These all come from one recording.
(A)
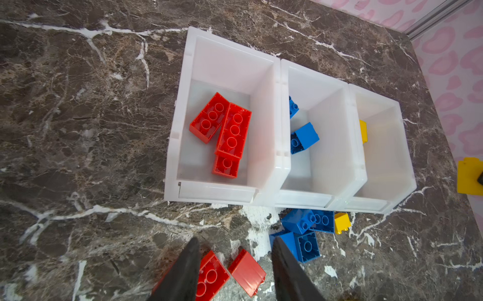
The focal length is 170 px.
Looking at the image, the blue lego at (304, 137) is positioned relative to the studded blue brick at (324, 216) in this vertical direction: up.
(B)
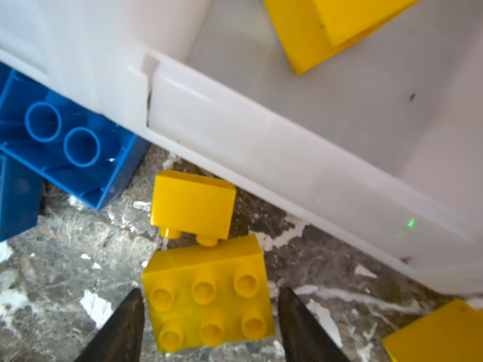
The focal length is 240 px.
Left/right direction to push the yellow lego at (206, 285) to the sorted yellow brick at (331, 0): right.
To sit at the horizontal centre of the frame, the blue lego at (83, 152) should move right.
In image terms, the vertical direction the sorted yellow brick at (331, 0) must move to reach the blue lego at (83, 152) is down.
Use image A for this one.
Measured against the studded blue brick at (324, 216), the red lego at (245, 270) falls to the left in the image.
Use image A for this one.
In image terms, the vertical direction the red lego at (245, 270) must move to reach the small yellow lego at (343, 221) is up.
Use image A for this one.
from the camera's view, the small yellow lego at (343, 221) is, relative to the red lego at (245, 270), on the right.
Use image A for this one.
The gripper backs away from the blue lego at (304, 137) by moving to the left.
